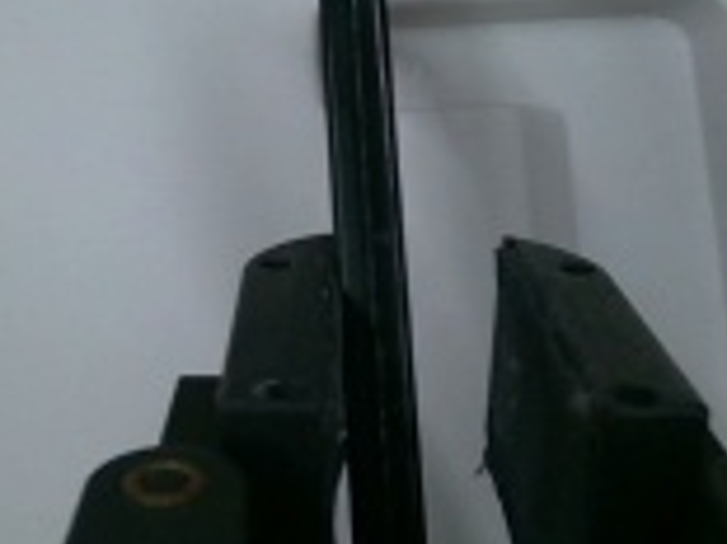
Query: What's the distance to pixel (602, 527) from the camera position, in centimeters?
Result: Estimated at 7.6 centimeters.
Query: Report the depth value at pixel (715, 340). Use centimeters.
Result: Estimated at 14.5 centimeters.
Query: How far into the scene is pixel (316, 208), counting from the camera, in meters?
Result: Depth: 0.143 meters.
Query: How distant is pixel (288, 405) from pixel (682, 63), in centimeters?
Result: 10.0 centimeters or so.
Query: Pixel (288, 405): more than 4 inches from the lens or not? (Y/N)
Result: N
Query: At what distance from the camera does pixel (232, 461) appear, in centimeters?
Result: The camera is 7.4 centimeters from pixel (232, 461).
